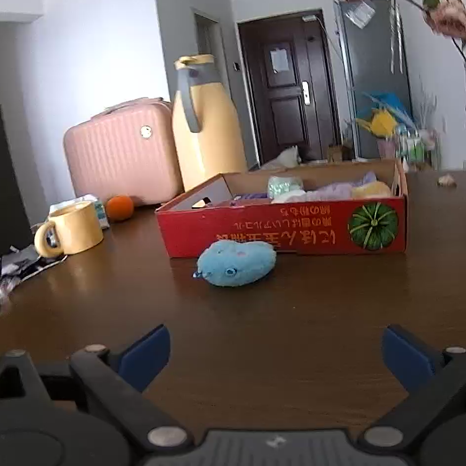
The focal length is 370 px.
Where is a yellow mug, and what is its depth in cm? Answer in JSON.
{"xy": [74, 225], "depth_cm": 59.7}
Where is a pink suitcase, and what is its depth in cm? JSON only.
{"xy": [121, 151], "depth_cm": 77.4}
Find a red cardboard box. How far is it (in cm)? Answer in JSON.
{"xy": [344, 225], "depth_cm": 42.4}
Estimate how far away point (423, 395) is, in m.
0.072
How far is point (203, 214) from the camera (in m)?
0.467
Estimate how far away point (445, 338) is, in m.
0.268
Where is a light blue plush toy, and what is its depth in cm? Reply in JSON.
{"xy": [228, 263], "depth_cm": 39.3}
